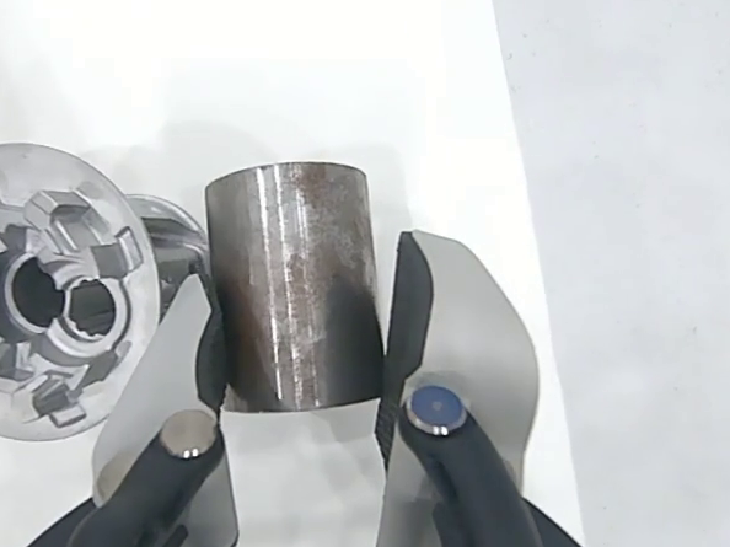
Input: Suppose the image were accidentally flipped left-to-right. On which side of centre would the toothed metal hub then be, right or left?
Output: Right.
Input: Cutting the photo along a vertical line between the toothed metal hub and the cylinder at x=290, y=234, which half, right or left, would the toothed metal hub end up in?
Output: Left.
